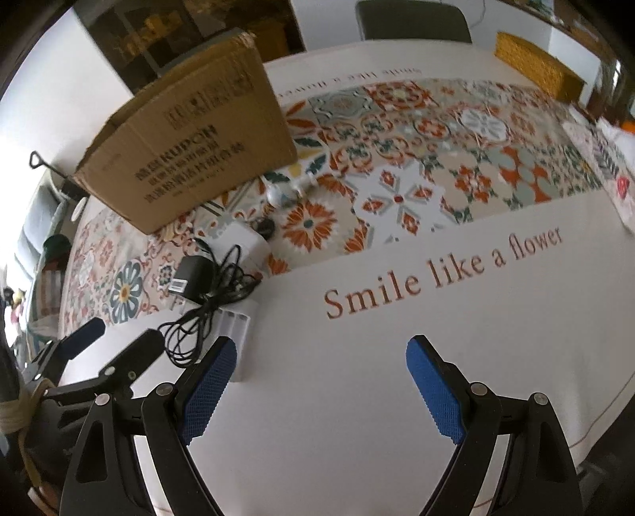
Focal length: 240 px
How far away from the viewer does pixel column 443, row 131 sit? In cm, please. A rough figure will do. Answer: 24 cm
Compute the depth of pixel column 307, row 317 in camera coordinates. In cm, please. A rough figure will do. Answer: 20 cm
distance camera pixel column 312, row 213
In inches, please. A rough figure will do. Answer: 9 in
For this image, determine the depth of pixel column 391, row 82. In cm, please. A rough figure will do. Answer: 30 cm
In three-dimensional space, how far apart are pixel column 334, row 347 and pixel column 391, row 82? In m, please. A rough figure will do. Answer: 0.41 m
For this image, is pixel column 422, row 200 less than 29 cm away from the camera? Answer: Yep
